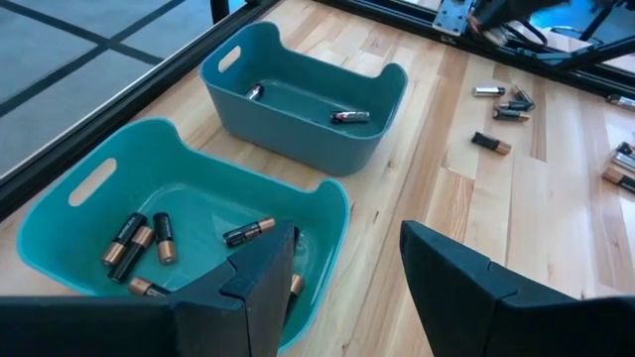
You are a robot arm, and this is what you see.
### How far apart are the jaw tips and the lighter teal bin at (281, 122)? Use centimetres.
22.5cm away.

